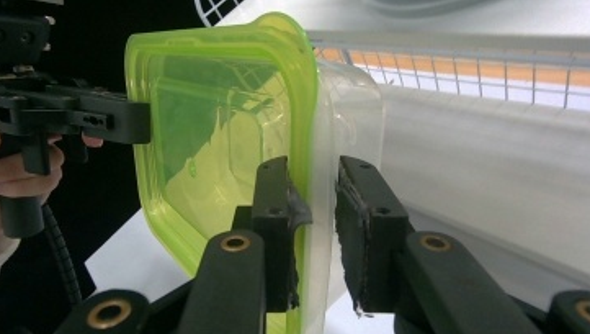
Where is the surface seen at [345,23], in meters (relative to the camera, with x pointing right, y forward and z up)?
(0.078, 0.555, 0.223)

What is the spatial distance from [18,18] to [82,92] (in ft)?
0.171

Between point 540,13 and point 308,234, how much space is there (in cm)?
43.0

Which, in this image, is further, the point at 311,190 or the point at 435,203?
the point at 435,203

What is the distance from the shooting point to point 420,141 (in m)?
0.392

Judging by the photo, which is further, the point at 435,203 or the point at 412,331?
the point at 435,203

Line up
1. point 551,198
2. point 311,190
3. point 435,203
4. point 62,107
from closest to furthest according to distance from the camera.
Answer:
point 311,190 < point 62,107 < point 551,198 < point 435,203

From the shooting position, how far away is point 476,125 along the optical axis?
1.226ft

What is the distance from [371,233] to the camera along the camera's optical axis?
0.236 ft

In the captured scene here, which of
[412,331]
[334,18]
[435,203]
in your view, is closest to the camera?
[412,331]

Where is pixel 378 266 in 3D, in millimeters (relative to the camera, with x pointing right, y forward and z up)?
(17, 74, -20)

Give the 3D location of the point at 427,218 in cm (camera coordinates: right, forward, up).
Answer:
(12.6, 34.3, -4.9)

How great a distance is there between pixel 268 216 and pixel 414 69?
451 millimetres

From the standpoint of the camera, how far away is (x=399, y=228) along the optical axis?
0.238 feet

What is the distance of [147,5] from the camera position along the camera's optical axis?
1.042m

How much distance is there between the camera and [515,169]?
32.3 cm

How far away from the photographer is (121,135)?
21.7 cm

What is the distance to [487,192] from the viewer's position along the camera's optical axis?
32.1 centimetres

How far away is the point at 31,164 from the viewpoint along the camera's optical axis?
0.204 m

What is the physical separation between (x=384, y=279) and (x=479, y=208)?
278 mm

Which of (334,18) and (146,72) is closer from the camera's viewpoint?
(146,72)

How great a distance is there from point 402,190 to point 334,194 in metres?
0.279

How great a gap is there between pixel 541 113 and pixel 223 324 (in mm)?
396
